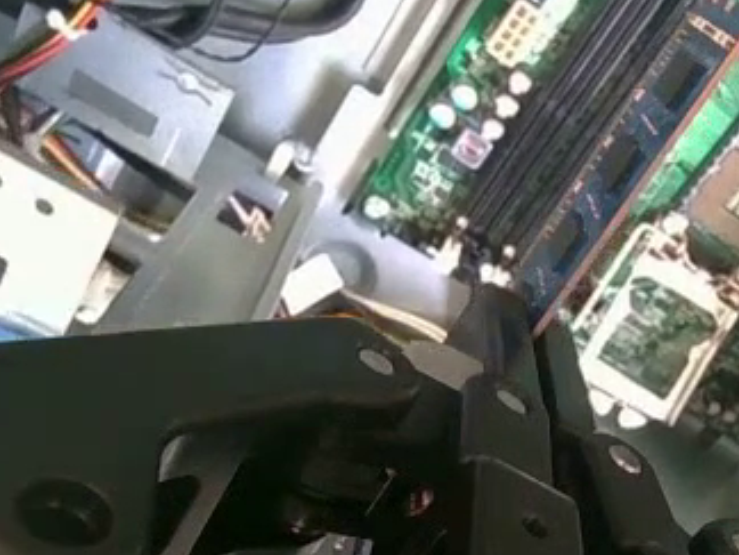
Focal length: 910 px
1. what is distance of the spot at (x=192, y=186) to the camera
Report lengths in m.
Approximately 0.292 m.
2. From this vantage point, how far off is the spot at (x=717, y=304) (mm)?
Estimated at 330 mm.
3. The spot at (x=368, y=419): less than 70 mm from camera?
No
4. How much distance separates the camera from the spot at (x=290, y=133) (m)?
Around 0.340 m.
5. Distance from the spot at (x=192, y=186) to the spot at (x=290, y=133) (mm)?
Just about 60 mm.
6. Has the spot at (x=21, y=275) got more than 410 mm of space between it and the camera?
No
